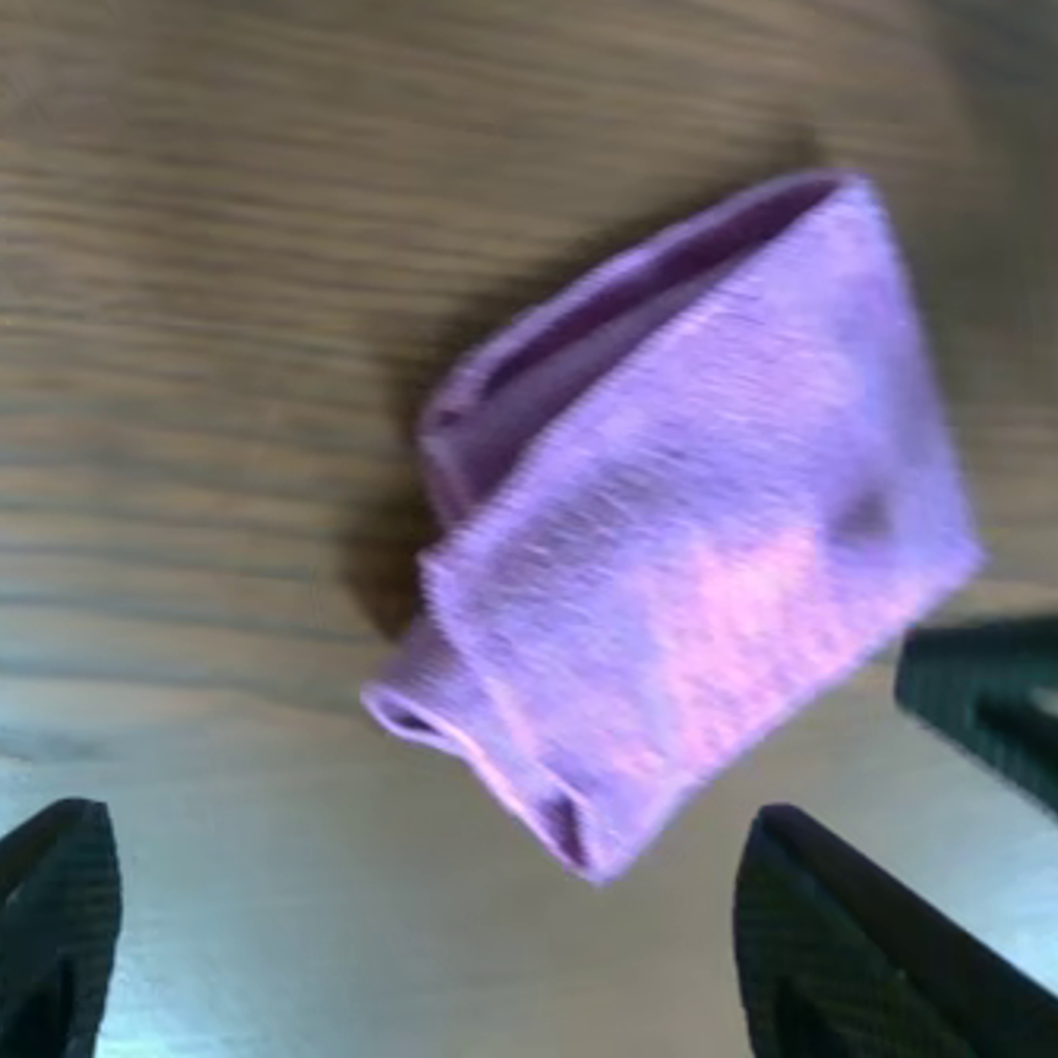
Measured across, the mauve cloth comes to 16.9cm.
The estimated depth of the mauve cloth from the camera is 24.2cm.
